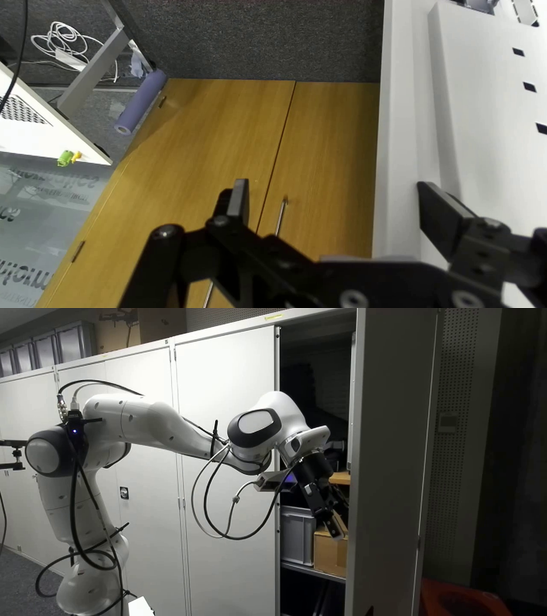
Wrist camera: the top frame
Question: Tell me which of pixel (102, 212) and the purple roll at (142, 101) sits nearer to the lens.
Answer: pixel (102, 212)

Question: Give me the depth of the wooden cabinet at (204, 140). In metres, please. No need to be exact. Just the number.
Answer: 1.7

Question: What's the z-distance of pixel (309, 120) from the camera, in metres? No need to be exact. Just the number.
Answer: 1.6

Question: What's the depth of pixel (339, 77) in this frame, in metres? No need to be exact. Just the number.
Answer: 1.7

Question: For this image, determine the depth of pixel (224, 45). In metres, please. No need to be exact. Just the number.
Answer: 1.7

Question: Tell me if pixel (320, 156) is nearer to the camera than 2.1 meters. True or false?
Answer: True.

